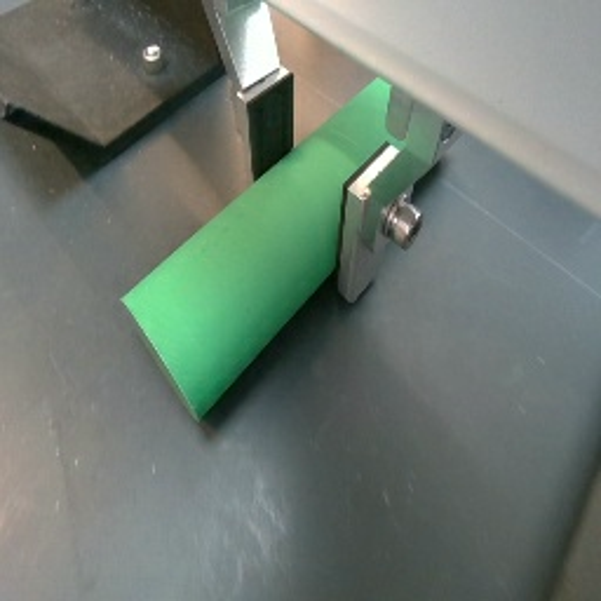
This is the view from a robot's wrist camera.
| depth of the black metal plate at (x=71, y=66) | 7.6 in |
